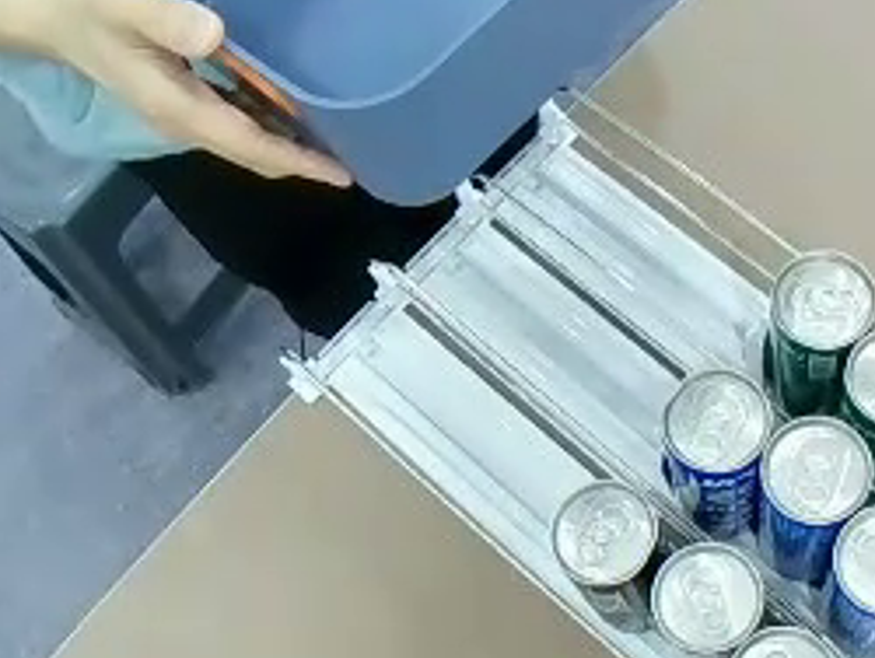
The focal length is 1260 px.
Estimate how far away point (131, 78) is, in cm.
50.6
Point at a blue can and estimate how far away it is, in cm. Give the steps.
Location: (719, 414)
Edge pixels: (668, 446), (761, 461)
Size in the image = sqrt((761 - 668)^2 + (461 - 446)^2) = 94 px
Physical size: about 4.3 cm
Depth = focal length * physical size / size in the image = 1260 * 4.3 / 94 = 57.6 cm
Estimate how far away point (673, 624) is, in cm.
57.5
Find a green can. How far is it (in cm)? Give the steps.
Location: (820, 299)
Edge pixels: (772, 330), (863, 338)
Size in the image = sqrt((863 - 772)^2 + (338 - 330)^2) = 91 px
Physical size: about 4.3 cm
Depth = focal length * physical size / size in the image = 1260 * 4.3 / 91 = 59.5 cm
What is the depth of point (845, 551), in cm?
55.4
